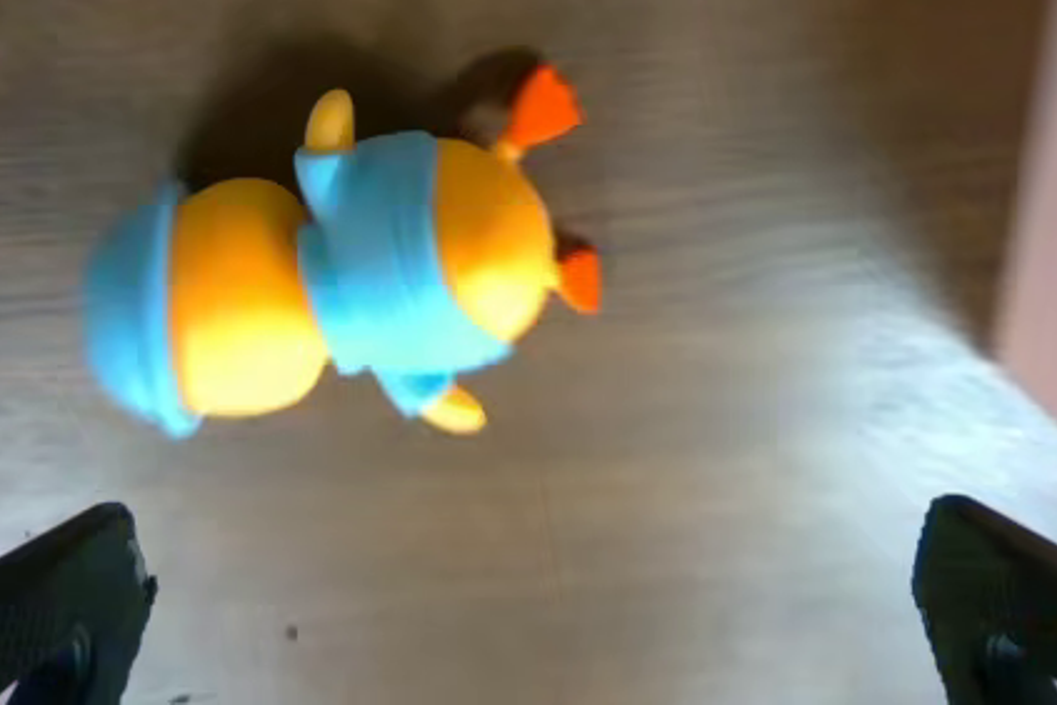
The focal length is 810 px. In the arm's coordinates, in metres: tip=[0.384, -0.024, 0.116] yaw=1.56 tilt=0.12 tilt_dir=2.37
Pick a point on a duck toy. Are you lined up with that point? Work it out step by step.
Duck toy: pixel (391, 276)
Going straight down, the gripper lands at: (504, 280)
Error right in the image: about -0.023 m
Error up in the image: about 0.003 m
Image right, in the arm's axes = (cos(yaw), sin(yaw)) = (cos(1.56), sin(1.56)) = (0.011, 1.000)
Image up, in the arm's axes = (-sin(yaw), cos(yaw)) = (-1.000, 0.011)
Move = error right * image right + error up * image up = -0.023 * (0.011, 1.000) + 0.003 * (-1.000, 0.011) = (-0.003, -0.023) m
New position = tip + move = (0.384, -0.024) + (-0.003, -0.023) = (0.381, -0.047) m
Distance to move = sqrt((-0.003)^2 + (-0.023)^2) = 0.023 m
Lined up (within 0.02 m)? 0.023 >= 0.02, so no
